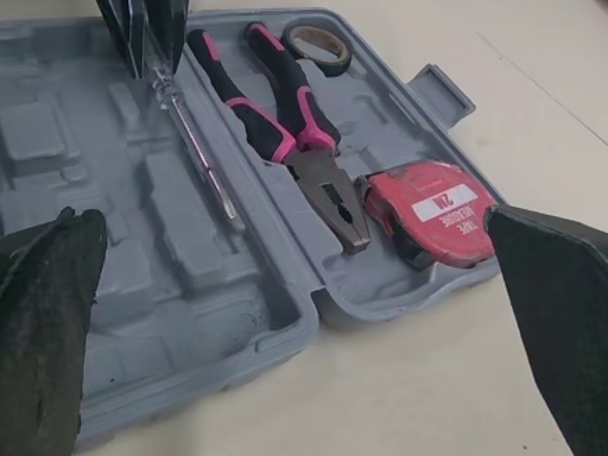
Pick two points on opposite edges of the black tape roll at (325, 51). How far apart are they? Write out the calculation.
Physical size ~ 4.5 cm
Opposite edges: (287, 29), (348, 65)
Size in the image = sqrt((348 - 287)**2 + (65 - 29)**2) = 71 px
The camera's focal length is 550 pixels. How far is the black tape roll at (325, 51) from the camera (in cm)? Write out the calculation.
Depth = focal length * physical size / size in the image = 550 * 4.5 / 71 = 34.9 cm
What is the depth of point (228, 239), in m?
0.23
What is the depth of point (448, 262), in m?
0.25
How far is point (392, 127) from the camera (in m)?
0.32
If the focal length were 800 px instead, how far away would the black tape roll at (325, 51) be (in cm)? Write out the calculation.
Depth = focal length * physical size / size in the image = 800 * 4.5 / 71 = 50.7 cm
